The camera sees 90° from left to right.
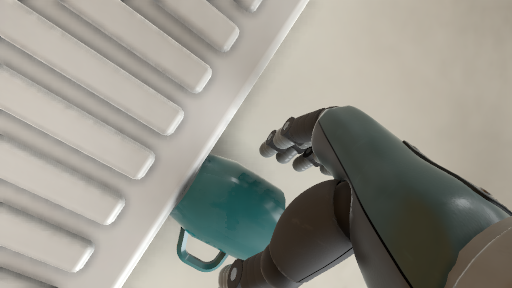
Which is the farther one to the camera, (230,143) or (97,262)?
(230,143)

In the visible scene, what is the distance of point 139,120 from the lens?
0.17m

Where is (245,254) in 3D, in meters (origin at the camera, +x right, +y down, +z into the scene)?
(-0.008, 0.085, 0.200)

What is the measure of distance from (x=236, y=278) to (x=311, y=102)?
0.21 m

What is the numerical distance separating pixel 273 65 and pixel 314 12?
78 mm

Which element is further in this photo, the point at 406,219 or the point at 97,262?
the point at 97,262

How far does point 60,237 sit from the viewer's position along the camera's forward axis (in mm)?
160

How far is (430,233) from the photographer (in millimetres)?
65

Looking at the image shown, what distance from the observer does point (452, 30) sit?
35.2 centimetres

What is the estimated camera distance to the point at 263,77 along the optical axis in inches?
11.06

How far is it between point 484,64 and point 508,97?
0.07m

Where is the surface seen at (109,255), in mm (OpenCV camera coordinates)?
(-98, 75, 174)

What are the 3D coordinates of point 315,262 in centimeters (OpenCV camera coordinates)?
(2.3, 4.5, 10.0)

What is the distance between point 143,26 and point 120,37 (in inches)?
0.61

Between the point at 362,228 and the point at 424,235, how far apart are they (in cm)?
1.7

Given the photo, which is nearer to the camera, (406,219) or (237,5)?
(406,219)

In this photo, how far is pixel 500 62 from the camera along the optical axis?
385 mm

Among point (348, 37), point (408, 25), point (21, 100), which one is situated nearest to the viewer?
point (21, 100)

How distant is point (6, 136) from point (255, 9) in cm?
17.5

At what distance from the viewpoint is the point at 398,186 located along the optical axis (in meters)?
0.08

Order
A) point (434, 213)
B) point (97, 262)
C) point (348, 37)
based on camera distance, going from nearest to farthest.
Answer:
1. point (434, 213)
2. point (97, 262)
3. point (348, 37)

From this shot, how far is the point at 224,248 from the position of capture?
7.84 inches

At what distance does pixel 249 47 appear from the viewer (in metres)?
0.19
